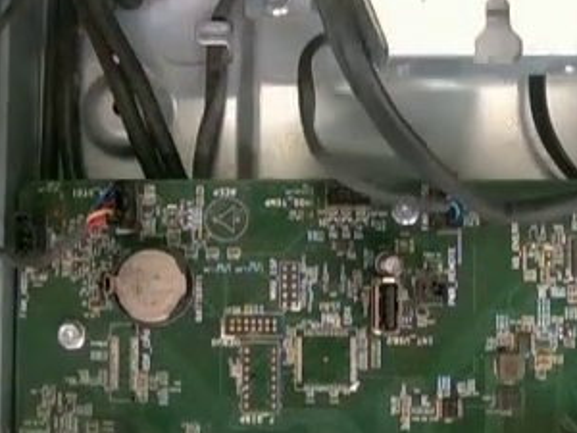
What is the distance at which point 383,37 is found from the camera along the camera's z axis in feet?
0.45

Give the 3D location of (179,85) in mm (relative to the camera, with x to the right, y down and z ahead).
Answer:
(-34, -40, 240)

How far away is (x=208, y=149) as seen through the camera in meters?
0.23

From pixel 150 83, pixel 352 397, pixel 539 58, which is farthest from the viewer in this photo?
pixel 150 83

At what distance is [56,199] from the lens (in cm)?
22.0

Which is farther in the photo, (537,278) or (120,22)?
(120,22)

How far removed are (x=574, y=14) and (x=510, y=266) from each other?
91 mm

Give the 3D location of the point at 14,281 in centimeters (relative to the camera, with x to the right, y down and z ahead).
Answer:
(-7.8, 1.9, 21.9)

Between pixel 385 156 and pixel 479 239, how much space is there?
0.04 meters

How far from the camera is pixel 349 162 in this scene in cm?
22.8

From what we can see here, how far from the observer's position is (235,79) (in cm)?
23.7

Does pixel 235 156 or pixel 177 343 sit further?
pixel 235 156

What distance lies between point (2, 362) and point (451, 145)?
14.4cm

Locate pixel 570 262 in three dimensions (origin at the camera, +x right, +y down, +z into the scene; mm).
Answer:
(79, 13, 211)

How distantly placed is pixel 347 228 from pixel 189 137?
0.06 m

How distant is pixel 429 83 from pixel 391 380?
8.9cm

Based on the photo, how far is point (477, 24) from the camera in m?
0.14

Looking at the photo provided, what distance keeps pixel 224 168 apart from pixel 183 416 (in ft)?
0.24

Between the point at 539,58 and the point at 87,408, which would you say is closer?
the point at 539,58

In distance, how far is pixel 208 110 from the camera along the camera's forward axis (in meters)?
0.23

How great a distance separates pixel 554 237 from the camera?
0.696 feet

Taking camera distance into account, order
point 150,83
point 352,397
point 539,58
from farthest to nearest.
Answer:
point 150,83
point 352,397
point 539,58

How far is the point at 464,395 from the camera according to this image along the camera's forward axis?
0.21m
